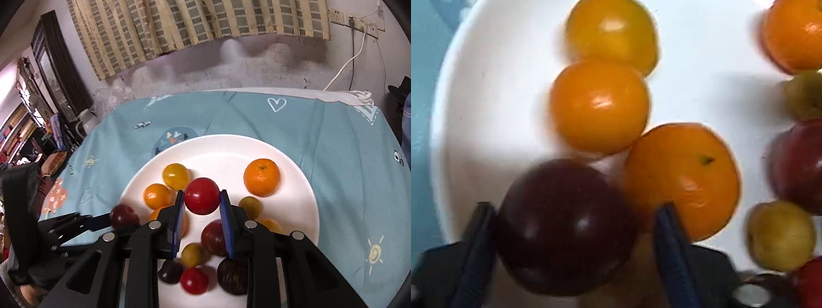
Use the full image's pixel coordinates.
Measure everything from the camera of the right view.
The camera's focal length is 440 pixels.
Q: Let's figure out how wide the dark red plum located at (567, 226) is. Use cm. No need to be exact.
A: 4
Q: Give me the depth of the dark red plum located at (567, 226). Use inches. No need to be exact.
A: 4
